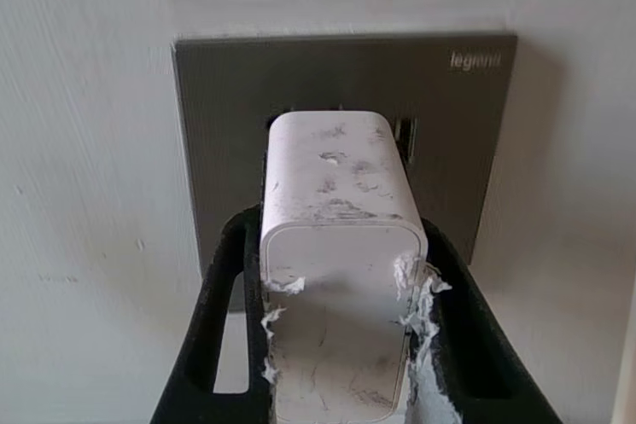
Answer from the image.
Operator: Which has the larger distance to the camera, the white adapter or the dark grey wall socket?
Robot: The dark grey wall socket.
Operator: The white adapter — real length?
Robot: 2.7in.
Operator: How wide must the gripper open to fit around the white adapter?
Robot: 1.1in.
